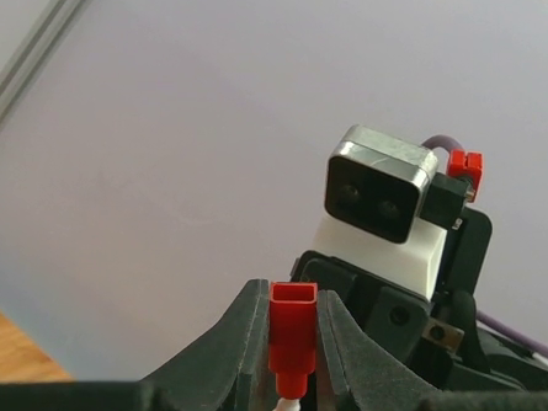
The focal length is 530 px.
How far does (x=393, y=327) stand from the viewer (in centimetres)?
20.8

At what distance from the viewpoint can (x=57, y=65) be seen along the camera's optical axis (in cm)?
77.2

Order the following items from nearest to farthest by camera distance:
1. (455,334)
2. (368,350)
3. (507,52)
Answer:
1. (368,350)
2. (455,334)
3. (507,52)

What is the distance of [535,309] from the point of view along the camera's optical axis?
0.63 metres

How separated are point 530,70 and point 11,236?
2.403 ft

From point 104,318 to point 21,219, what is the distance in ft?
0.61

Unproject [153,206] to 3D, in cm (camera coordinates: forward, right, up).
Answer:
(73.4, -16.4, -0.2)

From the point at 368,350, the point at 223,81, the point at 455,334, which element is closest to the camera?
the point at 368,350

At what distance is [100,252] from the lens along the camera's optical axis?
74.5cm

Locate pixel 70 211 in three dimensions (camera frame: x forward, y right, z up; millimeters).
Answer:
(757, -284, -9)

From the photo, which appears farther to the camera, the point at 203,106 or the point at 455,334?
the point at 203,106

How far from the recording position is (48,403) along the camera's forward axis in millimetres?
34

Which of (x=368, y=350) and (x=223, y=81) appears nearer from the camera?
(x=368, y=350)

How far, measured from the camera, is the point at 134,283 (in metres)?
0.73

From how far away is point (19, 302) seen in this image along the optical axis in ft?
2.50

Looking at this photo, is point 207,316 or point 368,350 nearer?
point 368,350

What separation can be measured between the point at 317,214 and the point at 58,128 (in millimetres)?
387

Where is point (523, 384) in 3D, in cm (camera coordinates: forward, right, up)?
(28.5, 14.0, -10.0)

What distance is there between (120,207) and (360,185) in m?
0.58

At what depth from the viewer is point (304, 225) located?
69.3cm

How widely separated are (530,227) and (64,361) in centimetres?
64.6

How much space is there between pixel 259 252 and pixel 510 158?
0.34 m

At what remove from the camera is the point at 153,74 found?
74.5 cm
